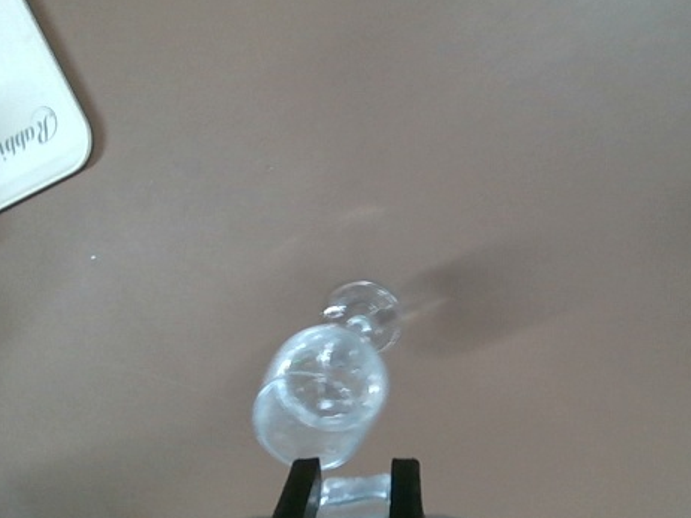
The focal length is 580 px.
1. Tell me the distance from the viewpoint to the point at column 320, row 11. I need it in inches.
18.6
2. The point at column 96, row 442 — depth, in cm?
60.2
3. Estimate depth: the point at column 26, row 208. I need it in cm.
56.2
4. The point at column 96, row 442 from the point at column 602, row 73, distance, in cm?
58.5
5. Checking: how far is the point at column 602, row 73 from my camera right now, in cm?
43.8
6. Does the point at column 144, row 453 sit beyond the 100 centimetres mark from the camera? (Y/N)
N
